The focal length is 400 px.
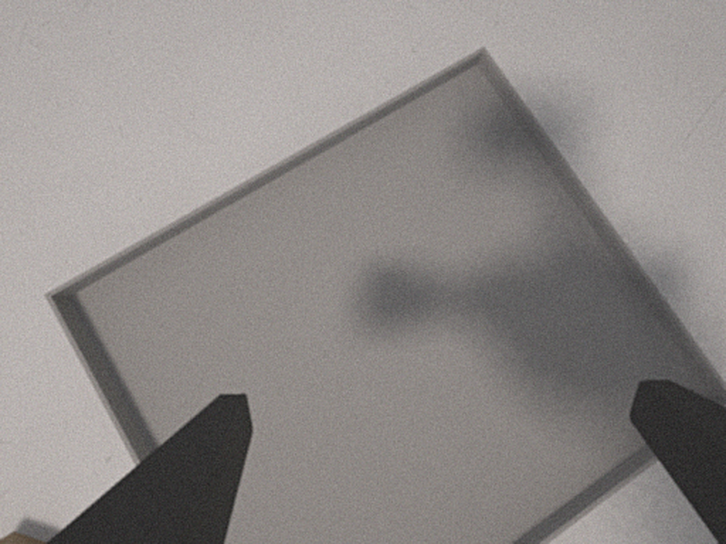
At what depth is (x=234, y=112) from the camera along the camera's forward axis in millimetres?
225

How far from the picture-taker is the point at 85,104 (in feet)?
0.730

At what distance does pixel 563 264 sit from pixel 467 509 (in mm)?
136

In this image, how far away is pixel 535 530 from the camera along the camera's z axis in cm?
19.5

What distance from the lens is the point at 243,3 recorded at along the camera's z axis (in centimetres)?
23.5

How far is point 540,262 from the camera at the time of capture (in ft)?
0.712

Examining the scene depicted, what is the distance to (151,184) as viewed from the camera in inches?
8.56

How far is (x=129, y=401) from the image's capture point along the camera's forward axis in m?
0.198

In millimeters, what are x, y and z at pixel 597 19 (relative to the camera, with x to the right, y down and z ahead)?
(143, -154, 244)

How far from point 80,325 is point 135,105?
0.404ft

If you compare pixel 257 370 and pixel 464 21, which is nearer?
pixel 257 370

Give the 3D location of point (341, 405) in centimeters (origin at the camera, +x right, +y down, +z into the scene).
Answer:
(-1.1, 6.8, 20.2)

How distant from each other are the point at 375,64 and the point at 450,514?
24.6 cm

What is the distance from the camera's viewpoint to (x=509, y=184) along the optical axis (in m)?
0.223

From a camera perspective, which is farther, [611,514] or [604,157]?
[604,157]

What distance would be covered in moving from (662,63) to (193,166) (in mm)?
284

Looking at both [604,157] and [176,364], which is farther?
[604,157]

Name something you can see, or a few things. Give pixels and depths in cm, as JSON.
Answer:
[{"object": "tray", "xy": [396, 329], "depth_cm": 20.9}]
